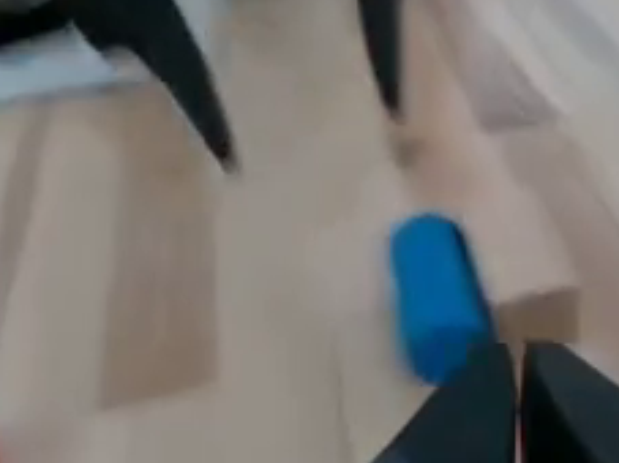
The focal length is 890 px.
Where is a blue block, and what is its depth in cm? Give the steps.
Pixel: (443, 309)
Edge pixels: (396, 310), (479, 282)
Size in pixels = √((479 - 396)² + (310 - 282)²) = 88 px
Real size ≈ 3.0 cm
Depth = focal length · real size / size in pixels = 890 · 3.0 / 88 = 30.3 cm
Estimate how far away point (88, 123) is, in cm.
49.2
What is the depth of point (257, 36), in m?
0.547
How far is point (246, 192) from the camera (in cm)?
41.6
